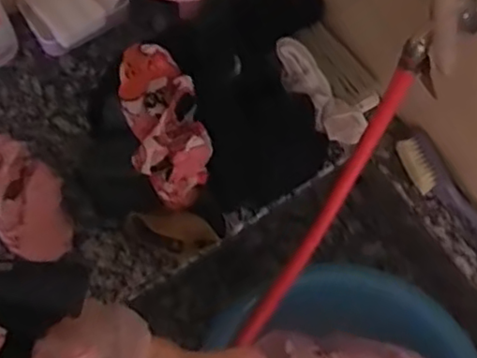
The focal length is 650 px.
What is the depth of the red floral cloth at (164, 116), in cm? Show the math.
Edges: (146, 43), (181, 210)
True size ≈ 18.2 cm
Apparent size = sqrt((181 - 146)^2 + (210 - 43)^2) = 171 px
Distance from the camera = focal length * true size / apparent size = 650 * 18.2 / 171 = 69.2 cm
